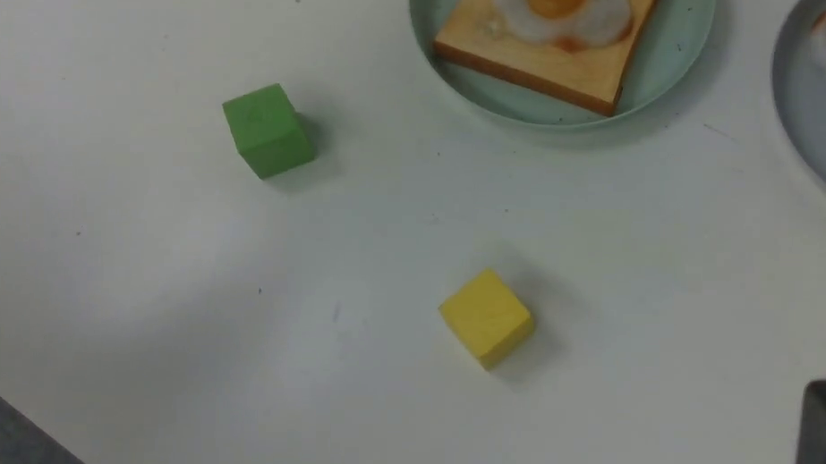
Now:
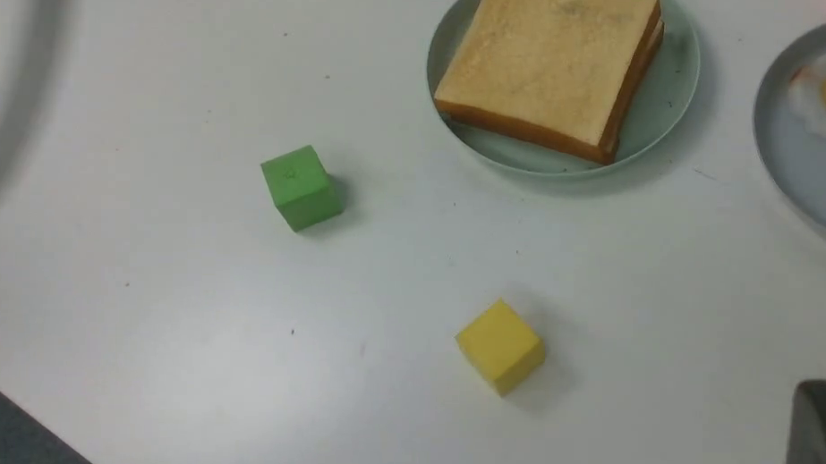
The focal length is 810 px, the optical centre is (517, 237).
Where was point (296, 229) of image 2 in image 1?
[262, 177]
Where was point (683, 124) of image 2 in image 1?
[693, 71]
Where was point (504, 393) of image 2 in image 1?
[490, 367]
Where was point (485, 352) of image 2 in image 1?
[472, 327]
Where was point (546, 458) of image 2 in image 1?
[534, 438]
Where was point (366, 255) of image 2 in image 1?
[341, 209]
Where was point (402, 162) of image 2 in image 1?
[381, 104]
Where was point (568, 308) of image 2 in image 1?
[562, 275]
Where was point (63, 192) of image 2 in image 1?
[1, 127]
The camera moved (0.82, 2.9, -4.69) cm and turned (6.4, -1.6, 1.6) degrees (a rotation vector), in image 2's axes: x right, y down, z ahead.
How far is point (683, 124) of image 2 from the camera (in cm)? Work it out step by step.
In image 1: (693, 71)
Lens distortion: small
Corrected for the turn = (693, 71) rotated by (-6.4, 1.6, -1.6) degrees = (710, 158)
Disparity in y = 158 - 124 = 34 px
Pixels from centre = 158 - 237 = -79 px
Depth = (focal length × move down - pixels from centre × move ahead) / disparity = (810 × 2.9 - (-79) × (-4.69)) / 34 = (2349 - 370.51) / 34 = 1978.49 / 34 = 58.2 cm
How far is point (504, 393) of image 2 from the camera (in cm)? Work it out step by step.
In image 1: (490, 367)
Lens distortion: small
Corrected for the turn = (490, 367) rotated by (-6.4, 1.6, -1.6) degrees = (517, 462)
Disparity in y = 462 - 393 = 69 px
Pixels from centre = 462 - 237 = 225 px
Depth = (focal length × move down - pixels from centre × move ahead) / disparity = (810 × 2.9 - 225 × (-4.69)) / 69 = (2349 - (-1055.25)) / 69 = 3404.25 / 69 = 49.3 cm
